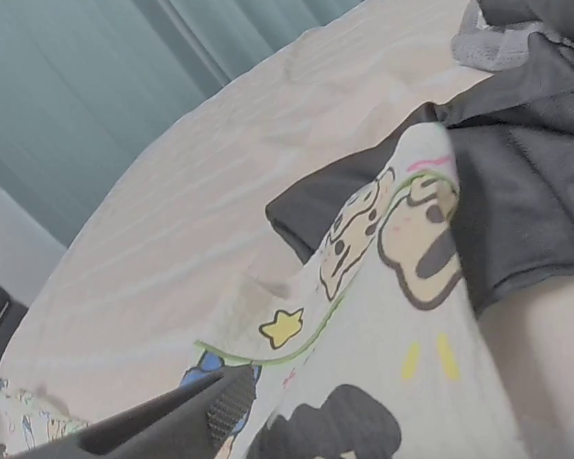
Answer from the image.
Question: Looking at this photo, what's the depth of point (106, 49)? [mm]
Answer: 1352 mm

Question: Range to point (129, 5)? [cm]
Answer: 121.2 cm

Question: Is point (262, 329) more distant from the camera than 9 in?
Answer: nope

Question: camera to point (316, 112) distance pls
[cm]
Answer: 33.7 cm

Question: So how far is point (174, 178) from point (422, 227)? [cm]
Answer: 55.6 cm

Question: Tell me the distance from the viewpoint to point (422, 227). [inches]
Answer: 3.0 in

